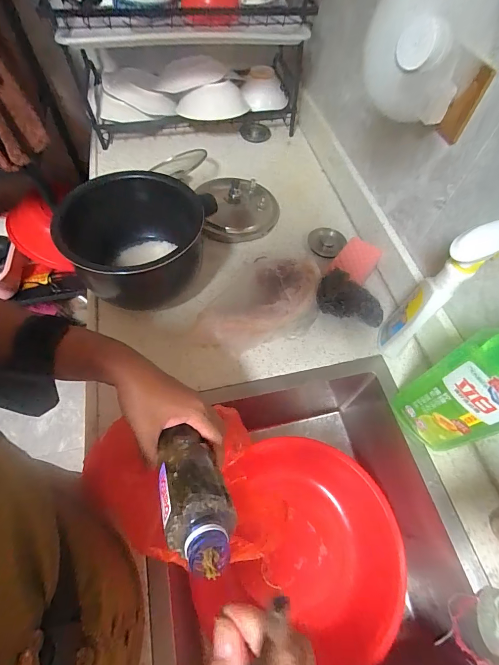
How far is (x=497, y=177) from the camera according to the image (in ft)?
1.45

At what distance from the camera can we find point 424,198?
1.852ft

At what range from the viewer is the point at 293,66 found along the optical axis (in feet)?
3.00

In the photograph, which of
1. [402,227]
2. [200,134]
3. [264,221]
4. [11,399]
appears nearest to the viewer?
[11,399]

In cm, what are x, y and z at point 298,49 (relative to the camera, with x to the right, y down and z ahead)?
(12.8, -73.9, 85.3)

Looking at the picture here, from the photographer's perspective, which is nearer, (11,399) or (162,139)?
(11,399)

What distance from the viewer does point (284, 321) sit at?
1.808 ft

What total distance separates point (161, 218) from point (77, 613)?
0.55 meters

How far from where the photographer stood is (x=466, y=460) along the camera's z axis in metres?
0.51

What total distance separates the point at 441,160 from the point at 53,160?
3.674 ft

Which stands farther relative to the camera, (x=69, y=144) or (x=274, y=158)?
(x=69, y=144)

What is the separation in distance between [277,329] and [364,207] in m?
0.39

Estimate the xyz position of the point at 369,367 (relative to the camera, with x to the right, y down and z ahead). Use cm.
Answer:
(21.2, 6.3, 57.8)

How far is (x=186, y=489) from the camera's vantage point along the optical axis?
0.843ft

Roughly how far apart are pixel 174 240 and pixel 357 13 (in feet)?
1.92

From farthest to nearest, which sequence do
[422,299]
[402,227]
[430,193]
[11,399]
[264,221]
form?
[264,221], [402,227], [430,193], [422,299], [11,399]

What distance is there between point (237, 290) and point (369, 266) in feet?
0.98

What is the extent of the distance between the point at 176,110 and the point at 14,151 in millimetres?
404

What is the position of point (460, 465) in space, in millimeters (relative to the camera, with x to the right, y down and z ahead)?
(323, 204, 501)

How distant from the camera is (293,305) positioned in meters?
0.56

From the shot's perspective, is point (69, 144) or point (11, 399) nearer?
point (11, 399)

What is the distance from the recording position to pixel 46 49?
0.82 meters

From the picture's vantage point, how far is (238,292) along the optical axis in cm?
58.8
